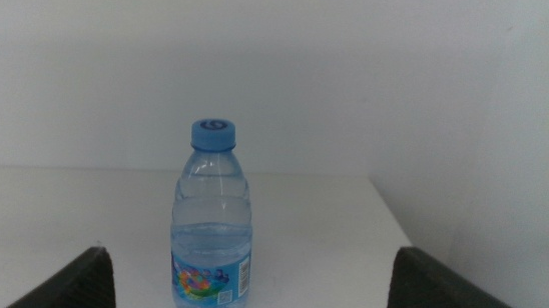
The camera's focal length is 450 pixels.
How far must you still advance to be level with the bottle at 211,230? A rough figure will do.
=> 20 centimetres.
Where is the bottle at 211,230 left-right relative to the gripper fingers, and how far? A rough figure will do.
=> Around 2 centimetres left.
